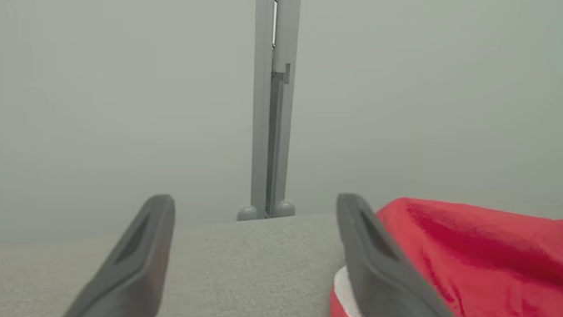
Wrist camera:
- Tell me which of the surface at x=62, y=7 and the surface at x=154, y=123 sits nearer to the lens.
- The surface at x=62, y=7 is in front.
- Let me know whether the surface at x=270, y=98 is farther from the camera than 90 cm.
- Nope.
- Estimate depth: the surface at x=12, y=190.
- Estimated at 60.4 cm.
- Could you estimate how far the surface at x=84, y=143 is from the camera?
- The depth is 61.3 cm.
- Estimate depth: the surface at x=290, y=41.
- 65.7 cm.
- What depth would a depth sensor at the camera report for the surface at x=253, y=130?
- It's 69.2 cm away.
